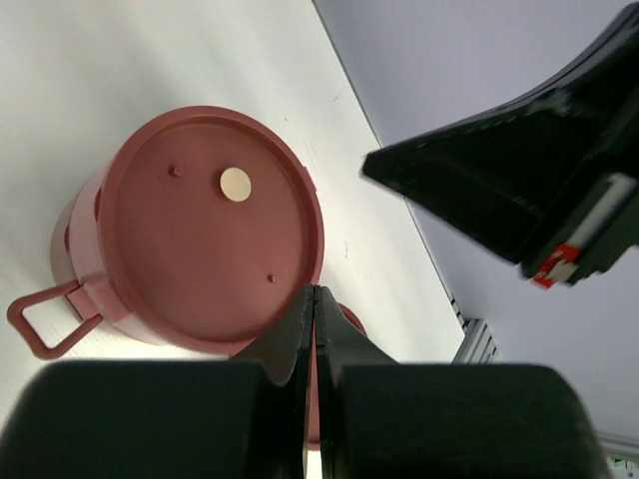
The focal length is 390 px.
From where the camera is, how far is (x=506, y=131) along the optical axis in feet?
0.505

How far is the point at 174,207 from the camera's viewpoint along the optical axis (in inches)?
8.24

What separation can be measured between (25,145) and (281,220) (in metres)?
0.215

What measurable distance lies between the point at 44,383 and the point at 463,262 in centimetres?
77.2

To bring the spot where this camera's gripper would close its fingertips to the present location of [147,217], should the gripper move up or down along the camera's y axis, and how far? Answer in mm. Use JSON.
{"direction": "up", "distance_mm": 33}

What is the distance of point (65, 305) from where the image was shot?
303 millimetres

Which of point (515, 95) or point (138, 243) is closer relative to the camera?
point (138, 243)

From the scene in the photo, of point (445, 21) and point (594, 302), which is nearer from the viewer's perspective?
point (445, 21)

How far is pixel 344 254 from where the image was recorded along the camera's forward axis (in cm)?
53.1

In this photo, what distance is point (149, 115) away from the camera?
36.9 cm

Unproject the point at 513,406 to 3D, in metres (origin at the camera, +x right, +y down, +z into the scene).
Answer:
(0.016, 0.013, 0.031)

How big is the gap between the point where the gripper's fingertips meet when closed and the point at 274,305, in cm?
10.1

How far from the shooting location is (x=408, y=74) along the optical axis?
61.7 centimetres

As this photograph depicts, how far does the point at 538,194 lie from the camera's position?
0.158 meters

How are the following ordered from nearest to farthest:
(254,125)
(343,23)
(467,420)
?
(467,420), (254,125), (343,23)

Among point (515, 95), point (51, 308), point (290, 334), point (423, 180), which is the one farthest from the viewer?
point (515, 95)

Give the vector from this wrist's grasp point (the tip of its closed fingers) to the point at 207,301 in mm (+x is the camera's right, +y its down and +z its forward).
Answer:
(-61, 13, 66)

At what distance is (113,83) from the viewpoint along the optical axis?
349 millimetres

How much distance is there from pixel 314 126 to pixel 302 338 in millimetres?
467

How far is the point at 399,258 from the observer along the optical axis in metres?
0.617

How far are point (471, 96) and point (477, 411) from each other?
63.4 centimetres

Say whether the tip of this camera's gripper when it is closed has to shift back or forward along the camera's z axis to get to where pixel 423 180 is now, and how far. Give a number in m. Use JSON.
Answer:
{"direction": "forward", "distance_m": 0.026}

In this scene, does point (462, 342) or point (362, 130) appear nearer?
point (362, 130)

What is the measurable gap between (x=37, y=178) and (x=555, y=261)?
0.352 metres

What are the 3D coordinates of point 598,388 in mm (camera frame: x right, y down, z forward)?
(521, 273, 722)

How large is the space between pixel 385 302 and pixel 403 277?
0.209ft

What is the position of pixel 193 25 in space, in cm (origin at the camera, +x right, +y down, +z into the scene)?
(-13.7, -23.4, 41.4)
